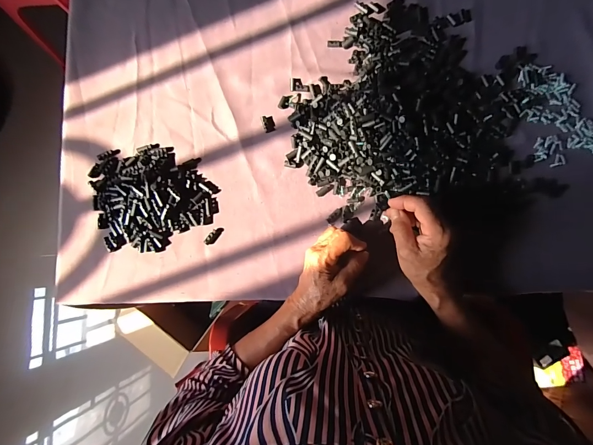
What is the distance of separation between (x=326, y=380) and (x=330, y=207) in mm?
243

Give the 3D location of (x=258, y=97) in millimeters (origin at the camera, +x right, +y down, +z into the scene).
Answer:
(-57, -191, 476)

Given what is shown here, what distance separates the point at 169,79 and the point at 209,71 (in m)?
0.07

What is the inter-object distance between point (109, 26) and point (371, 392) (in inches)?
25.03

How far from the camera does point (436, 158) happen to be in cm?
42.2

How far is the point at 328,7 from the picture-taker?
48.3 cm

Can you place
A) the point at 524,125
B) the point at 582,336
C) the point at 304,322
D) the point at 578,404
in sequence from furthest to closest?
the point at 578,404, the point at 582,336, the point at 524,125, the point at 304,322

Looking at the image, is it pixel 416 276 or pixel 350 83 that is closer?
pixel 416 276

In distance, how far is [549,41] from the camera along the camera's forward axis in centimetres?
45.2

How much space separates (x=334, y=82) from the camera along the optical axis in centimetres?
46.6

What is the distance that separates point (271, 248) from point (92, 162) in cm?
32.1

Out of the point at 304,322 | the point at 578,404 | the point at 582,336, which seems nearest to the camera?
the point at 304,322

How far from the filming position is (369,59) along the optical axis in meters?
0.46

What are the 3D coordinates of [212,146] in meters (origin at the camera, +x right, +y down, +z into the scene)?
(-0.129, -0.117, 0.481)

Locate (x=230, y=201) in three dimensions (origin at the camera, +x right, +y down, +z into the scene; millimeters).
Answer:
(-100, -32, 470)

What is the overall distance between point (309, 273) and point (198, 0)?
0.47m

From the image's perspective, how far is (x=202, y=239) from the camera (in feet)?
1.53

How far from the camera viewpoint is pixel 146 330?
82.4 centimetres

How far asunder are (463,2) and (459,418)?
54.0cm

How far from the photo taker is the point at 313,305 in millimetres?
389

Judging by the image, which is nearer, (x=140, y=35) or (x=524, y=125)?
(x=524, y=125)

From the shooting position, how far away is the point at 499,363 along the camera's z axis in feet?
1.22

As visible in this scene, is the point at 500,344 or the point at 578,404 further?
the point at 578,404
